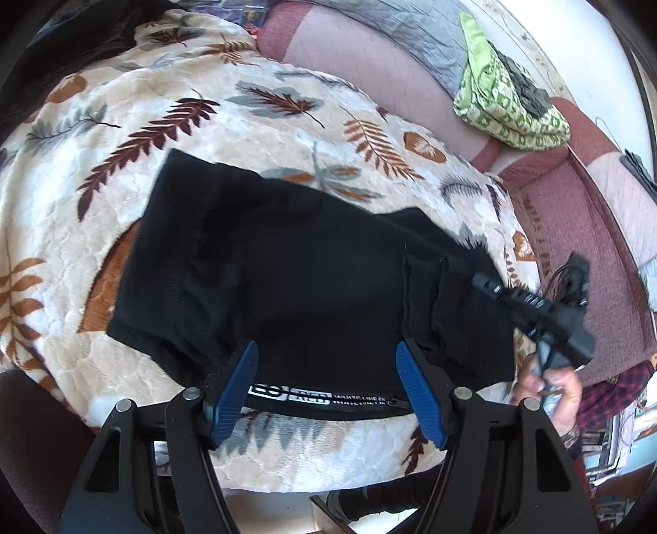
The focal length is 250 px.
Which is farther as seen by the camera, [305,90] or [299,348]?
[305,90]

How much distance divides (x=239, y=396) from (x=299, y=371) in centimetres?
8.2

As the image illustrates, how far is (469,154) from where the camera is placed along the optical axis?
0.62 meters

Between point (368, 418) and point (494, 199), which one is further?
point (494, 199)

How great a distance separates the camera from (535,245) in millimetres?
594

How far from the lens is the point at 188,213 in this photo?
5.49 inches

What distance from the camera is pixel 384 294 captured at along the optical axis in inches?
8.50

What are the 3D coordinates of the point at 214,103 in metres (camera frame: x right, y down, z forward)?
(-0.145, -0.220, 0.245)

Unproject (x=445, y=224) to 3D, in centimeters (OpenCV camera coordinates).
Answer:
(18.9, -8.1, 36.8)

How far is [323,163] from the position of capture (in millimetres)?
288

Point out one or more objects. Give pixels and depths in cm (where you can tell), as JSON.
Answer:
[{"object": "blanket", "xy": [267, 123], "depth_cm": 27.4}, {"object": "sofa", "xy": [370, 58]}]

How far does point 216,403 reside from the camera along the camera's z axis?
6.7 cm

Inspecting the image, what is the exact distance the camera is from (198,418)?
0.06m

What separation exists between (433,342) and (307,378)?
0.14 meters

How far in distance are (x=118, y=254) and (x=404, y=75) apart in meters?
0.68

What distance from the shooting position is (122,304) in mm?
110

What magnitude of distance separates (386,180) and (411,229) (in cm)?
9.8

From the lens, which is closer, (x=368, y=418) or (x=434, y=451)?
(x=368, y=418)
